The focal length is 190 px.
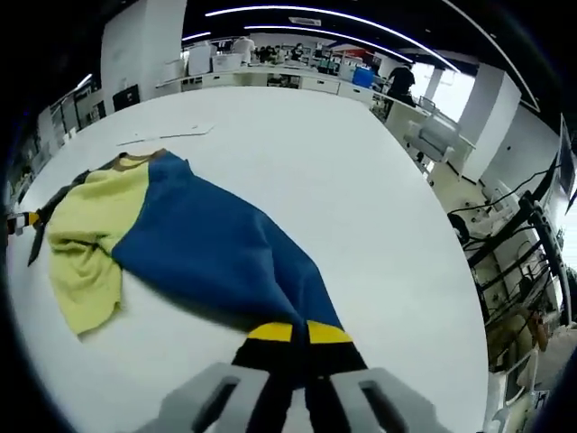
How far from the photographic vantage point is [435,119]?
155.3cm

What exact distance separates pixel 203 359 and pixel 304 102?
683 millimetres

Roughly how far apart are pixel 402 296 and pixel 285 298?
0.12m

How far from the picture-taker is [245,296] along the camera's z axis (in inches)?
4.75

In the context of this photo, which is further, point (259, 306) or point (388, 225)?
point (388, 225)

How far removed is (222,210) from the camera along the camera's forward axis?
0.596ft

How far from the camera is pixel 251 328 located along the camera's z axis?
120mm

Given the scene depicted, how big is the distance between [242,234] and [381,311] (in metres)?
0.14

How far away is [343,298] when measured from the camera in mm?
151

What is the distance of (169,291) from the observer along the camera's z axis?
13.0cm

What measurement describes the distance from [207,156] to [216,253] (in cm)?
19.0

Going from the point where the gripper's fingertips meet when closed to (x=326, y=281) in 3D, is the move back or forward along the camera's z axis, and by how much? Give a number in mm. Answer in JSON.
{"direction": "forward", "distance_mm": 31}

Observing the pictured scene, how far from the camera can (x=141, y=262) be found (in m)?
0.13

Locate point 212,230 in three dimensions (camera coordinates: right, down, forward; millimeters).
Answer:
(-80, -2, 167)

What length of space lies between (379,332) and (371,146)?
0.37 meters

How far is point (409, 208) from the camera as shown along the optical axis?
0.798 feet

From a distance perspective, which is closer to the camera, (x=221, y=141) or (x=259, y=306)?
(x=259, y=306)

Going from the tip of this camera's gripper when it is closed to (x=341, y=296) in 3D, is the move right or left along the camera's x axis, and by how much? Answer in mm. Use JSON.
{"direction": "right", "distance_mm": 27}

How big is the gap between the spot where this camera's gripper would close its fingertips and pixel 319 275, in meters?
0.03

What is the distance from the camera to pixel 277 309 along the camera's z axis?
0.11 metres

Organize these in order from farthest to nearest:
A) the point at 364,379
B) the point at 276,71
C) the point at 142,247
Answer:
1. the point at 276,71
2. the point at 142,247
3. the point at 364,379

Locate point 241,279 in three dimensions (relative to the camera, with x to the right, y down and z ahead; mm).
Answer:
(-40, 34, 130)

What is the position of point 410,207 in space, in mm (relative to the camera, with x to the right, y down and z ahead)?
(170, -36, 245)

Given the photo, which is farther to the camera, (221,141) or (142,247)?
(221,141)

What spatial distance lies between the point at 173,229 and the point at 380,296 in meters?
0.21

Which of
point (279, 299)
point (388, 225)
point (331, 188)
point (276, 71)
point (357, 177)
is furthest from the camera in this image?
point (276, 71)

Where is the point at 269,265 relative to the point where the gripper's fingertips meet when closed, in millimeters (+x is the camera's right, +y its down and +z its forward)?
(-32, -31, 10)
